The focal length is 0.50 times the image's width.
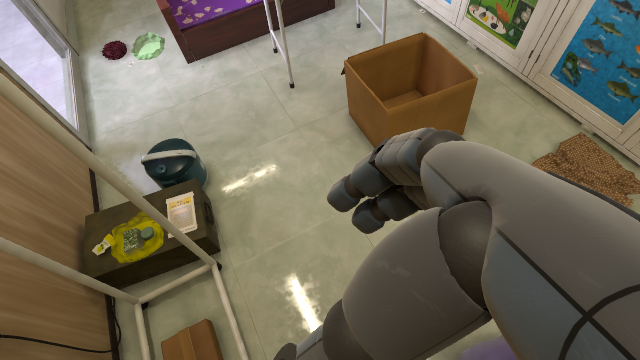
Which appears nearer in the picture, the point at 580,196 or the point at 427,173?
the point at 580,196

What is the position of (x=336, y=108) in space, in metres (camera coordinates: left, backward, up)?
(-0.082, -1.620, 0.355)

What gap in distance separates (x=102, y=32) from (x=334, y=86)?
1700 mm

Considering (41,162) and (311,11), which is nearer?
(41,162)

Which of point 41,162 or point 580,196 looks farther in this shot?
point 41,162

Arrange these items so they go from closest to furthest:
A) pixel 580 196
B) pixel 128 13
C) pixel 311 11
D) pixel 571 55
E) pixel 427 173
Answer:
pixel 580 196 → pixel 427 173 → pixel 571 55 → pixel 311 11 → pixel 128 13

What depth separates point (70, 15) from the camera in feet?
7.477

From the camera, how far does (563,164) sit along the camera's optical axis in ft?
4.264

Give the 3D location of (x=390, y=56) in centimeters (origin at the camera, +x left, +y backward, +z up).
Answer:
(-30.7, -141.9, 53.7)

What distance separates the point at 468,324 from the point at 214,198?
1.415 m

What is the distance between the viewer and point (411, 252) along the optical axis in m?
0.071

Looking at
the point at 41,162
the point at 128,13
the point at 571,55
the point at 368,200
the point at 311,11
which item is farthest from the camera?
the point at 128,13

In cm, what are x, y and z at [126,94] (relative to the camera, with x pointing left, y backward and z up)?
(108.3, -182.7, 47.9)

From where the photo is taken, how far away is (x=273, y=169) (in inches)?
57.16

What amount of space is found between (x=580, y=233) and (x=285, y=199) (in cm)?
132.7

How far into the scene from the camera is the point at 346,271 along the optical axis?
117.6 centimetres

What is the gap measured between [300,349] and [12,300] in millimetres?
1061

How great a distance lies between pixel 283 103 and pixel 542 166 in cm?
119.5

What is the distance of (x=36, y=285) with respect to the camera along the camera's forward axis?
0.896 m

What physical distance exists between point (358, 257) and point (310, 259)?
0.178m

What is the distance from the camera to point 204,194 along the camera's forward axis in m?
1.322

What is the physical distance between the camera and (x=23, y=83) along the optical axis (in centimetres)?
129.1

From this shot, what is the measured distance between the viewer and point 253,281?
118.7 centimetres
